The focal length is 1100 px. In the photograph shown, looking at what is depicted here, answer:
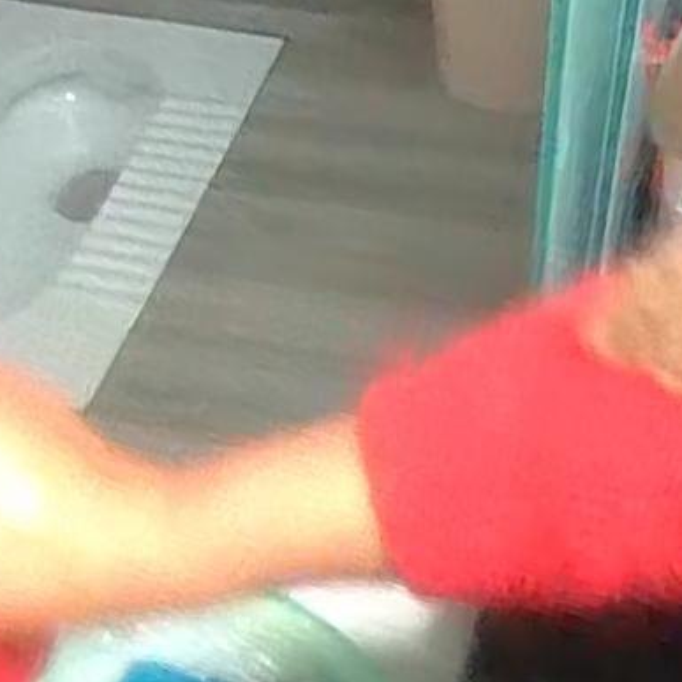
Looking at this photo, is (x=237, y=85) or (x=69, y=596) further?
(x=237, y=85)

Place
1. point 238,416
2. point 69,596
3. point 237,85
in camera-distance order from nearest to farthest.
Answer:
point 69,596 → point 238,416 → point 237,85

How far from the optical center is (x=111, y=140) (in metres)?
1.332

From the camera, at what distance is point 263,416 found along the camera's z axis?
3.229 feet

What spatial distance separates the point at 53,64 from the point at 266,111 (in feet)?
1.011

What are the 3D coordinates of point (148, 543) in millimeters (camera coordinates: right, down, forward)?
(-52, 55, 298)

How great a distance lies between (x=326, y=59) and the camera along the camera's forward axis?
48.89 inches

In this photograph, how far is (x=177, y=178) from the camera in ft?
4.055

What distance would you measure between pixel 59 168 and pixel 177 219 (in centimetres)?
20.9

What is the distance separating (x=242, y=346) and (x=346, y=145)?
13.17 inches

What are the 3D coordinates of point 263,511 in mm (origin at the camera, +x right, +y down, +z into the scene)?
(-22, 48, 308)

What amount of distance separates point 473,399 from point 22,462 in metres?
0.125

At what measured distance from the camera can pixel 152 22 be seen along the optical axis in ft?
4.409

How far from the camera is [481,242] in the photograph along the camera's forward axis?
3.618 feet

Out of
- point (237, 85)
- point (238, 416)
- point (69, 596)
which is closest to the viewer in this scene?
point (69, 596)

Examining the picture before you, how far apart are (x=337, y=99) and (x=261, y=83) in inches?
3.43

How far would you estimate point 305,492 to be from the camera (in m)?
0.312

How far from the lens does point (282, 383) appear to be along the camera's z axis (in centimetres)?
100.8

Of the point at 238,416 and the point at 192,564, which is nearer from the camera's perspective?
the point at 192,564

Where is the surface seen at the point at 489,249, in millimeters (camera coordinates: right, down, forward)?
(148, -91, 1102)

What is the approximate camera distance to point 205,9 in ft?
4.411

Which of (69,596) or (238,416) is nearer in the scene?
(69,596)

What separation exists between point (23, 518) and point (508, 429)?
132 mm
